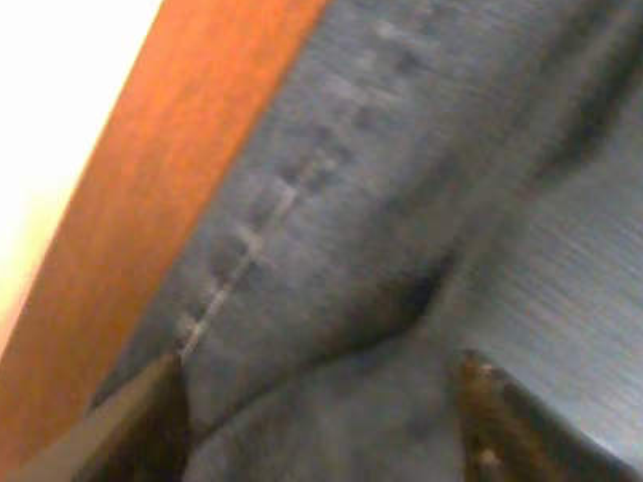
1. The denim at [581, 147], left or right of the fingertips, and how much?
3.2 inches right to line up with the denim at [581, 147].
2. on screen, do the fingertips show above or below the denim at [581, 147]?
The fingertips appear below the denim at [581, 147] in the frame.
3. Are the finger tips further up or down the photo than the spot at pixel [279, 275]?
In the photo, the finger tips appear further down.
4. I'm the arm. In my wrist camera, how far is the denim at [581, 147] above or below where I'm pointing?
Around 0.5 inches up, I think.
